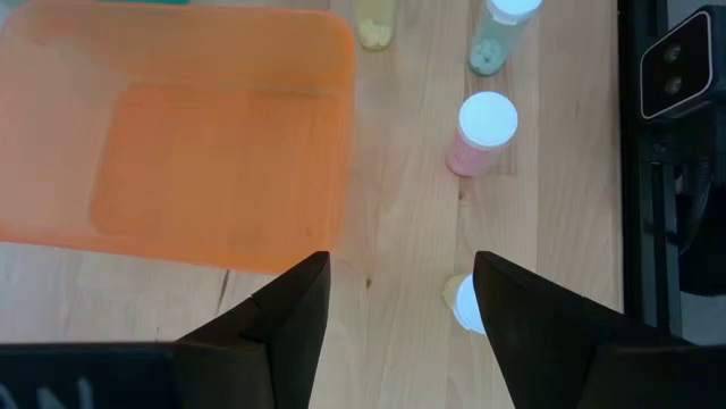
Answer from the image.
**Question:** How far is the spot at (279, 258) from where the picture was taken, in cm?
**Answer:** 22.6

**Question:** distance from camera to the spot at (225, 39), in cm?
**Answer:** 20.4

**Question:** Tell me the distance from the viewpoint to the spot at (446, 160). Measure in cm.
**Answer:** 22.9

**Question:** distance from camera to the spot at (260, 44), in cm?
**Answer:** 20.6

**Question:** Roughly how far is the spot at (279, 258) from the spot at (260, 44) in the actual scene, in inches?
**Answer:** 4.9

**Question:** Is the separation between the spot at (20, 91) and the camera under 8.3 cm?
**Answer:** No

